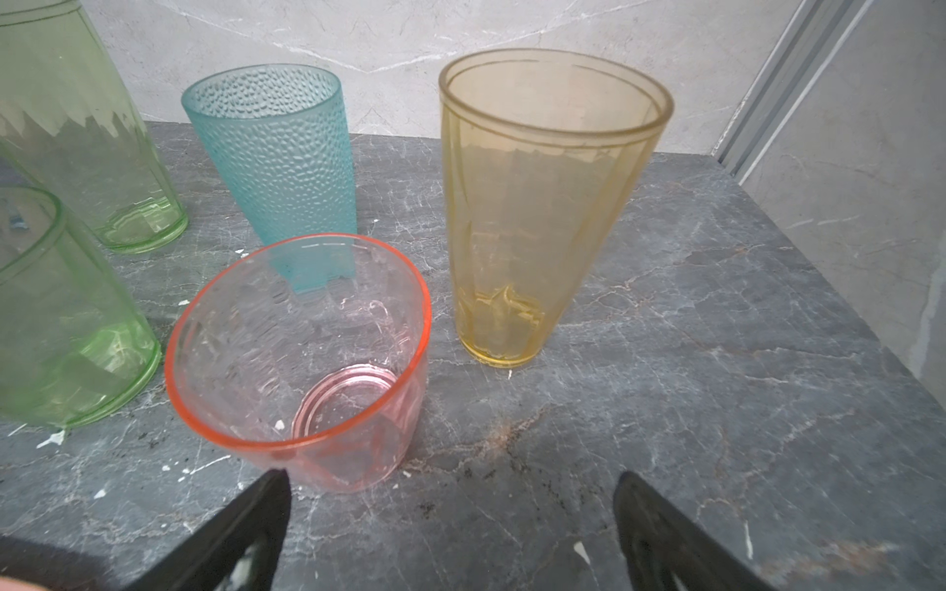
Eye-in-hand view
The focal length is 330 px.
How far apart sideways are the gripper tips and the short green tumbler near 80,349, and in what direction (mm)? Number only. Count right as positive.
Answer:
-171
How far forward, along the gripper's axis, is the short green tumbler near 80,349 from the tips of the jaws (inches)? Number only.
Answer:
2.6
